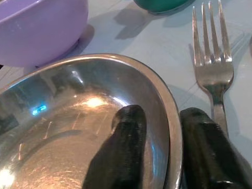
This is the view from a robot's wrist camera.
the silver fork seen at x=212, y=63 camera range (millimetres) = 132
the spot at x=240, y=76 depth (from camera) (millimetres) = 120
real distance the silver fork seen at x=212, y=63 to the spot at x=194, y=83 (millimetres) = 18
lens-to-spot at x=41, y=33 distance (millimetres) = 197
the spot at x=43, y=184 distance from lens (millimetres) = 132
nearer the camera, the spot at x=199, y=35 or the spot at x=194, y=83 = spot at x=194, y=83
the spot at x=251, y=141 z-depth (millimetres) = 91
